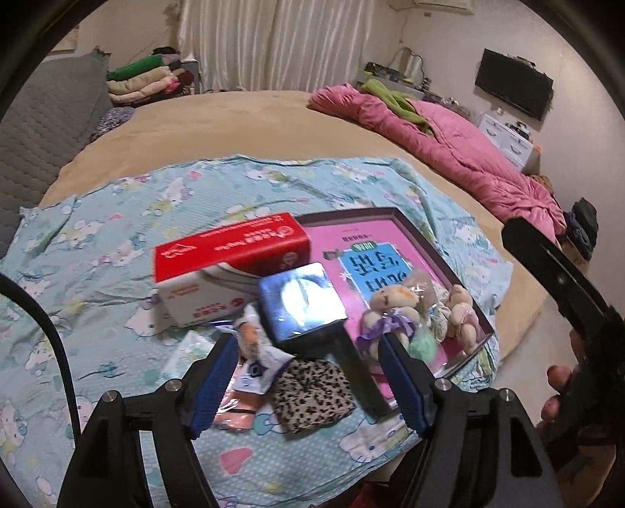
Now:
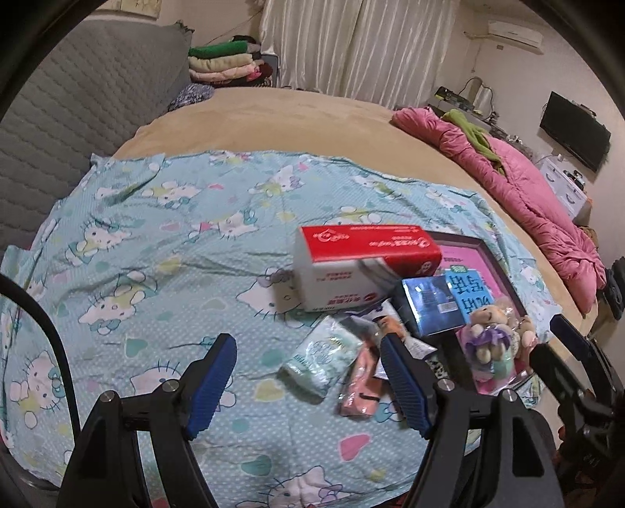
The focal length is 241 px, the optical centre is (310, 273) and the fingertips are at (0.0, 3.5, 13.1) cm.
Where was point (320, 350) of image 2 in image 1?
[182, 366]
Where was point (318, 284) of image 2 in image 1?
[172, 302]
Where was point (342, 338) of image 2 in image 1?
[203, 352]
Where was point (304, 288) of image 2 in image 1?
[167, 306]
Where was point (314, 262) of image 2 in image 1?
[158, 282]
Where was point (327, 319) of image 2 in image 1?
[190, 334]
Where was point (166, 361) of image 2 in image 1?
[79, 391]
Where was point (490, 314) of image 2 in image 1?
[387, 298]
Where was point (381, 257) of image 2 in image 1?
[226, 261]
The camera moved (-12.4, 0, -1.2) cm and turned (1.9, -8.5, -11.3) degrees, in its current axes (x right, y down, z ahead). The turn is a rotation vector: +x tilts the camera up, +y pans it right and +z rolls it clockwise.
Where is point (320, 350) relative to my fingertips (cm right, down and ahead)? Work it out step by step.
In image 1: (182, 366)
Lens distortion: too large to triangulate
Depth ≈ 23.3 cm
Right of the camera ≈ 1.0 cm
Down from the camera ≈ 7.7 cm
Offset = (right, down, depth) - fingertips = (1.0, 7.7, 23.3) - (0.0, 3.5, 13.1) = (1.0, 4.2, 10.2) cm
Is that point where the fingertips would close? no
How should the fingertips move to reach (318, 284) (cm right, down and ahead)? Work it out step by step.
In image 1: (172, 302)
Lens distortion: too large to triangulate
Depth ≈ 25.2 cm
Right of the camera = (x - centre x) * depth / focal length = (318 - 310) * 25.2 / 241 = 0.8 cm
Down from the camera = (y - centre y) * depth / focal length = (284 - 273) * 25.2 / 241 = 1.2 cm
Offset = (right, down, depth) - fingertips = (0.8, 1.2, 25.2) - (0.0, 3.5, 13.1) = (0.8, -2.3, 12.1) cm
Is that point where the fingertips would close? no
